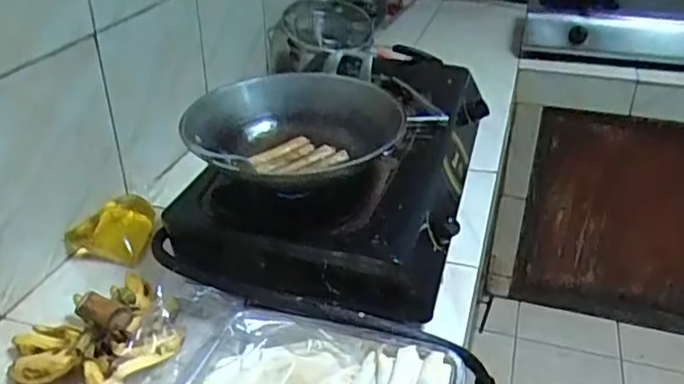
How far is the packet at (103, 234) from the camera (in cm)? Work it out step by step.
Endpoints: (65, 232), (152, 231)
True span ≈ 13.6 cm
Span in the image = sqrt((152 - 65)^2 + (232 - 231)^2) = 87 px
Focal length ≈ 620 px
Depth = focal length * true span / span in the image = 620 * 13.6 / 87 = 96.9 cm
